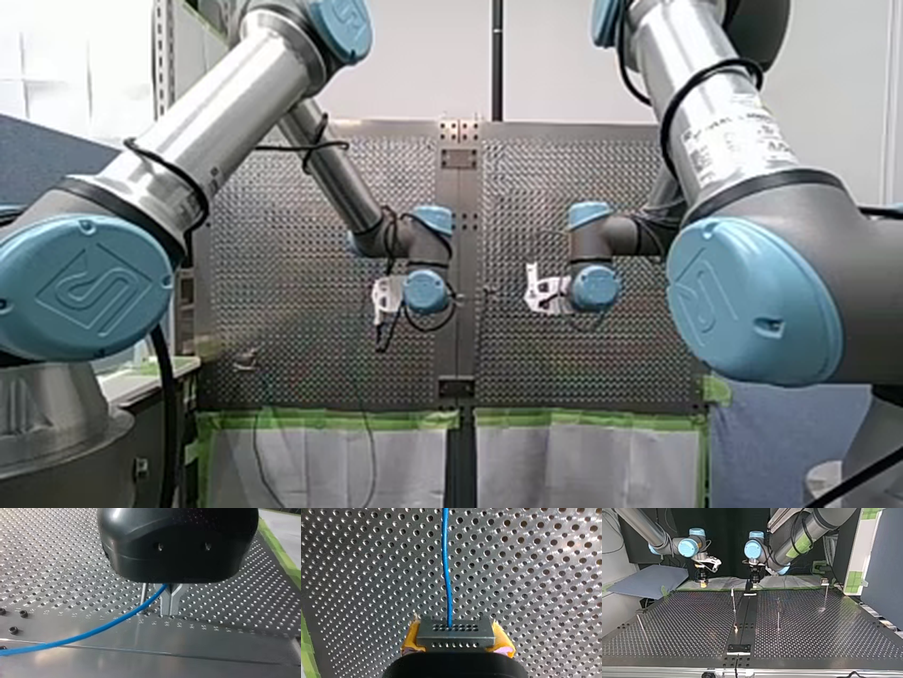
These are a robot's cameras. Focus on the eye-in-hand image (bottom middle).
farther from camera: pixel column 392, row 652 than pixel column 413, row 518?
yes
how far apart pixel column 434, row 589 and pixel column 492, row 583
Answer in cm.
8.9
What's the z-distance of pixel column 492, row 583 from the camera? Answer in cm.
31.1
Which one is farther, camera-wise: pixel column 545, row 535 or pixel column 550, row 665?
pixel column 550, row 665
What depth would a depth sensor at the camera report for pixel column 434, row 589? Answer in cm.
33.4
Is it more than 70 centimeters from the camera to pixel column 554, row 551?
no
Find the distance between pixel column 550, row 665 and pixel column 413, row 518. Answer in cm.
31.6
